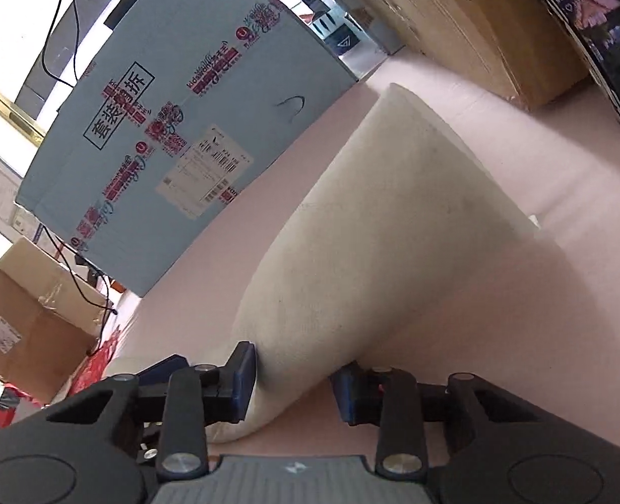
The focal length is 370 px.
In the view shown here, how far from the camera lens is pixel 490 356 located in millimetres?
119

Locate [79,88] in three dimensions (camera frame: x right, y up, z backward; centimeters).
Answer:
(-30.3, 22.2, -40.1)

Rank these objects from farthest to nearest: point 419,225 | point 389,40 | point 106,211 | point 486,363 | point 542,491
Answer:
point 106,211, point 389,40, point 486,363, point 419,225, point 542,491

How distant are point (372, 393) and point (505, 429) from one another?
0.041 m

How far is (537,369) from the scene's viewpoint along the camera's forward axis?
0.102 m

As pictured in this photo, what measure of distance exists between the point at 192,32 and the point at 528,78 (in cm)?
38.9

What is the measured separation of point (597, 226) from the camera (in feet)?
0.366

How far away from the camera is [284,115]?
455mm

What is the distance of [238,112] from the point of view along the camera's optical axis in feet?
1.469

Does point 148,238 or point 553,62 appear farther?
point 148,238

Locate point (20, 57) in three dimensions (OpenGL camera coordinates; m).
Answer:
(-2.589, 1.806, -2.320)

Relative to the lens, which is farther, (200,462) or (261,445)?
(261,445)

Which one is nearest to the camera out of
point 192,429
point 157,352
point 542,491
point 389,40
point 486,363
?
point 542,491

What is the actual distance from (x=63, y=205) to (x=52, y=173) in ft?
0.174

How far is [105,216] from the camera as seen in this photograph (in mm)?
502

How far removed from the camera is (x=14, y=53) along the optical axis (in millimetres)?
2254

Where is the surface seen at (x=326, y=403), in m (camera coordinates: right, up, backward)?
(0.008, -0.068, -0.162)

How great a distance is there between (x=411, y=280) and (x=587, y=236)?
0.081 meters

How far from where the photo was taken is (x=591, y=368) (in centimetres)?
8.7

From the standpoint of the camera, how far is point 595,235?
11.1 cm

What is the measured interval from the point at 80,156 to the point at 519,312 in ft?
1.774

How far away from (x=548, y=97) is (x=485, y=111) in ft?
0.189

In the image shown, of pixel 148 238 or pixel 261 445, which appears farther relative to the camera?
pixel 148 238
